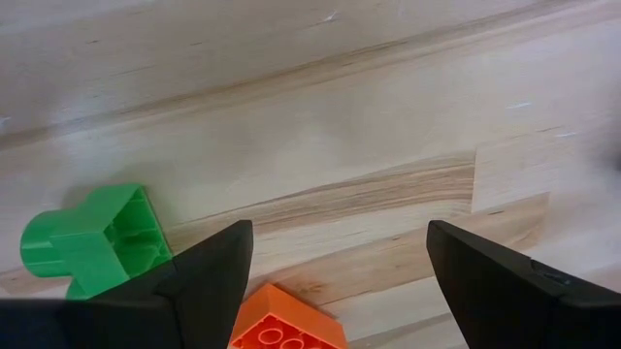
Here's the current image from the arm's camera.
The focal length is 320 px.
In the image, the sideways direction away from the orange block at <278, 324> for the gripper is right.
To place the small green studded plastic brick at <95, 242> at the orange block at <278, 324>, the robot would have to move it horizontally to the right in the image.
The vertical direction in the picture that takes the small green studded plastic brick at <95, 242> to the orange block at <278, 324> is down.
